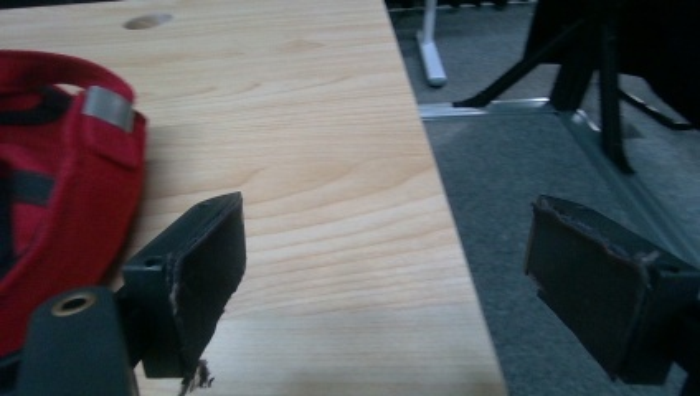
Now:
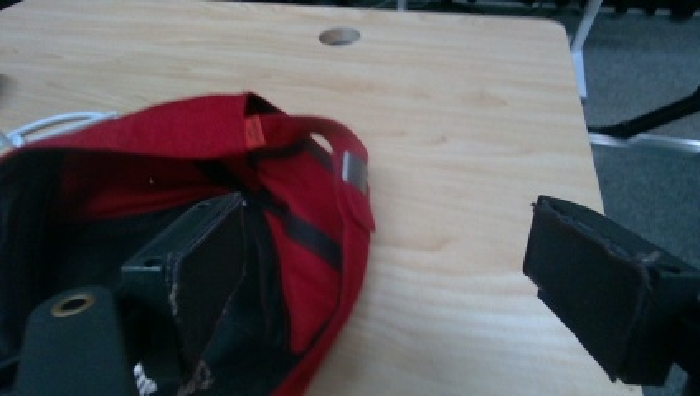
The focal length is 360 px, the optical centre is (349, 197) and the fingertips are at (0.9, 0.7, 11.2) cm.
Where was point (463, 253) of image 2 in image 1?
[272, 180]
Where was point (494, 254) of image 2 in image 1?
[308, 173]
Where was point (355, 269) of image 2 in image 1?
[98, 211]
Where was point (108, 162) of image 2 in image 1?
out of view
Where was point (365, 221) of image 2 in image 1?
[123, 158]
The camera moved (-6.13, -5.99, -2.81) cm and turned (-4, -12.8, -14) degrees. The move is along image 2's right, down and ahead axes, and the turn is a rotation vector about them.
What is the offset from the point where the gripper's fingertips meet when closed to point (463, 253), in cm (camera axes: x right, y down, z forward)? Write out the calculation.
Match in image 1: (272, 180)
Lens distortion: small
Without the rotation = (272, 180) rotated by (4, 12.8, 14) degrees = (362, 147)
Disparity in y = 147 - 253 = -106 px
Pixels from centre = 147 - 197 = -50 px
Depth = (focal length * move down - pixels from centre * move ahead) / disparity = (360 * (-5.99) - (-50) * (-2.81)) / (-106) = (-2156.4 - 140.5) / (-106) = -2296.9 / (-106) = 21.7 cm
Right of the camera = (x - centre x) * depth / focal length = (463 - 349) * 21.7 / 360 = 6.9 cm
Down from the camera = (y - centre y) * depth / focal length = (253 - 197) * 21.7 / 360 = 3.4 cm
Offset = (right, down, depth) - fingertips = (6.9, 3.4, 21.7) - (0.9, 0.7, 11.2) = (6.0, 2.7, 10.5) cm
Between the fingers? no
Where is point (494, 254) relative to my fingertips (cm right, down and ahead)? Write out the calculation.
Match in image 1: (308, 173)
Lens distortion: small
Without the rotation = (308, 173) rotated by (4, 12.8, 14) degrees = (398, 148)
Disparity in y = 148 - 254 = -106 px
Pixels from centre = 148 - 197 = -49 px
Depth = (focal length * move down - pixels from centre * move ahead) / disparity = (360 * (-5.99) - (-49) * (-2.81)) / (-106) = (-2156.4 - 137.69) / (-106) = -2294.09 / (-106) = 21.6 cm
Right of the camera = (x - centre x) * depth / focal length = (494 - 349) * 21.6 / 360 = 8.7 cm
Down from the camera = (y - centre y) * depth / focal length = (254 - 197) * 21.6 / 360 = 3.4 cm
Offset = (right, down, depth) - fingertips = (8.7, 3.4, 21.6) - (0.9, 0.7, 11.2) = (7.8, 2.7, 10.4) cm
Between the fingers? no
